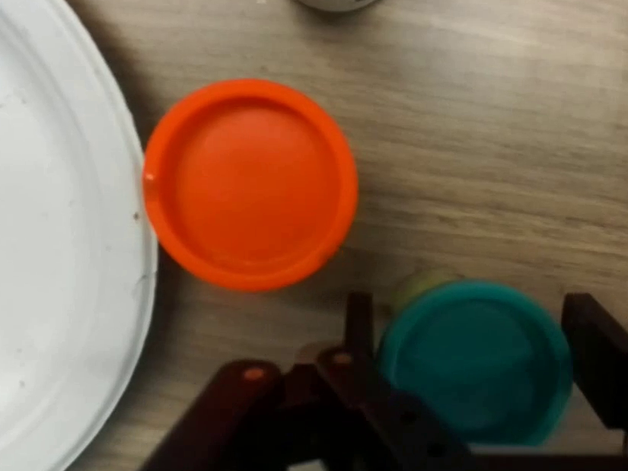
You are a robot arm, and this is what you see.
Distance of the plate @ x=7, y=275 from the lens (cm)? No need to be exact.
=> Roughly 20 centimeters.
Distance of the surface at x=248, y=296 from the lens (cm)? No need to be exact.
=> Roughly 20 centimeters.
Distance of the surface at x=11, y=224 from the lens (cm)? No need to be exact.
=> Roughly 20 centimeters.
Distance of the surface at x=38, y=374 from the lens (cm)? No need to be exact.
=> Roughly 20 centimeters.
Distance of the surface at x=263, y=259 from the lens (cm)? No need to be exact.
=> Roughly 14 centimeters.
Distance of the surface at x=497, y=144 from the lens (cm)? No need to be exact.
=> Roughly 18 centimeters.
